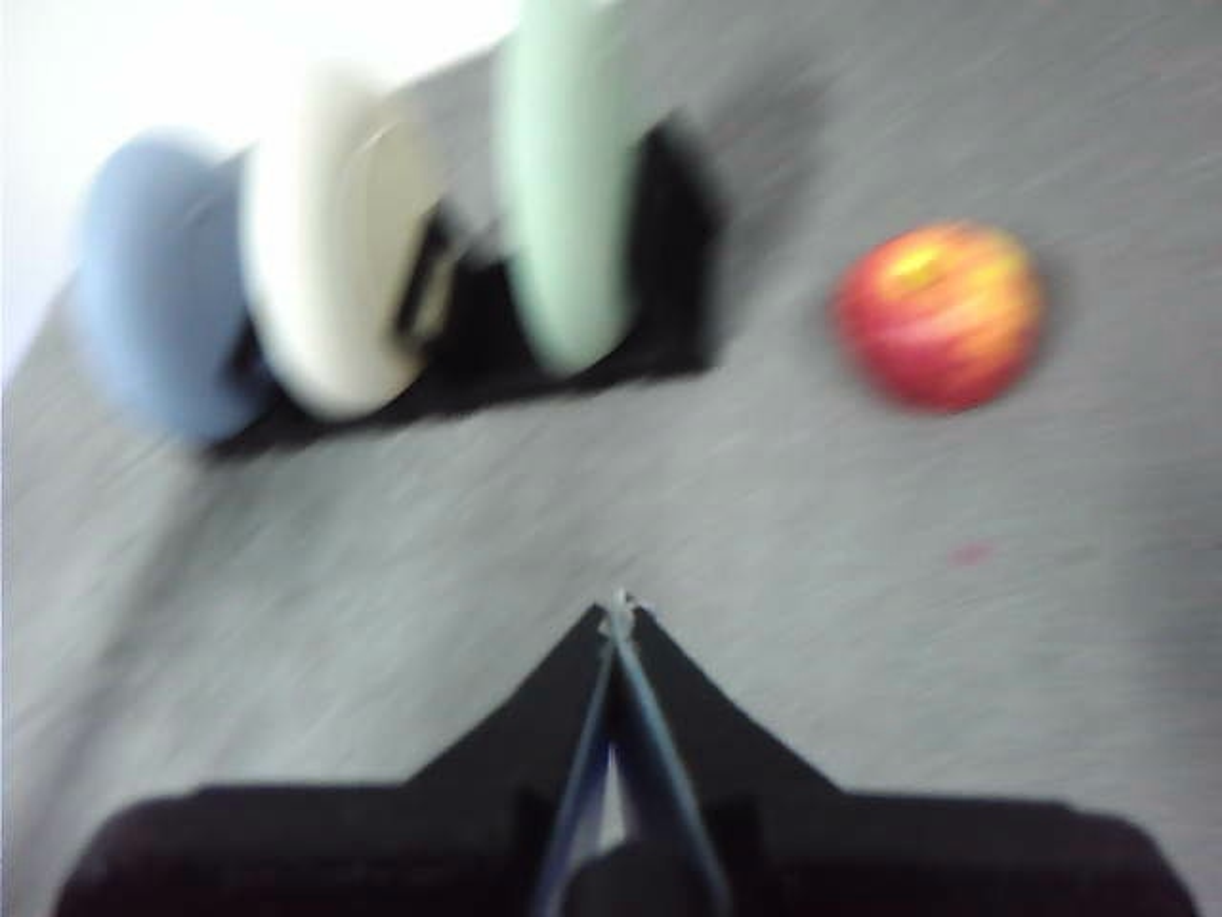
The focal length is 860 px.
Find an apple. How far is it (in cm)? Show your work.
Location: (940, 316)
Edges: (902, 233), (987, 402)
Size in the image = sqrt((987 - 902)^2 + (402 - 233)^2) = 189 px
Physical size: about 7.9 cm
Depth = focal length * physical size / size in the image = 860 * 7.9 / 189 = 35.9 cm
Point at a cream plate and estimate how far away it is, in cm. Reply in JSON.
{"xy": [335, 270], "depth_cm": 43.2}
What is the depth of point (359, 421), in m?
0.563
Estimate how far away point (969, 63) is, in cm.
48.2
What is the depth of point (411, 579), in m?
0.482
